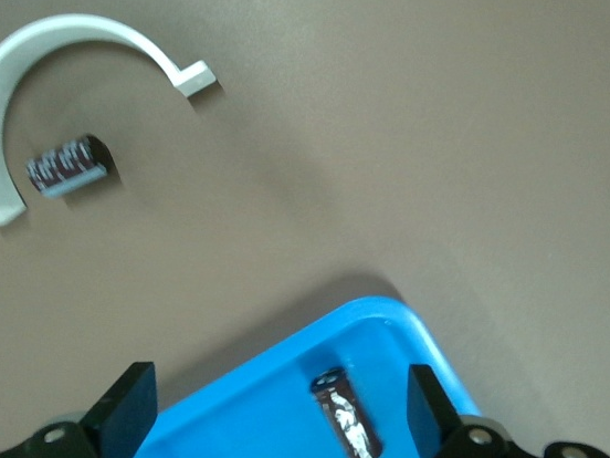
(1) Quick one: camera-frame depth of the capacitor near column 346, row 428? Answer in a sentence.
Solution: From the lens, the capacitor near column 346, row 428 is about 0.287 m away.
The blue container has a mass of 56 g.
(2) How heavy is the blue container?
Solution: The blue container has a mass of 56 g.
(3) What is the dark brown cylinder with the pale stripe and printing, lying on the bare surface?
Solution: It looks like an electrolytic capacitor lying on its side.
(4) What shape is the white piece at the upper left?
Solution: It is a curved arc, like an open C, with a small block at one end.
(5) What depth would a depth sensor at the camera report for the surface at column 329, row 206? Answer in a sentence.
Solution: In this image, the depth of the surface at column 329, row 206 is roughly 0.302 m.
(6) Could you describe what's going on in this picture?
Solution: A robot gripper's two black fingers reach in from the bottom edge, over a bright blue plastic container with a dark cylindrical component inside. Another dark cylinder with pale markings lies on a plain greyish-brown surface at the upper left, next to a curved white piece.
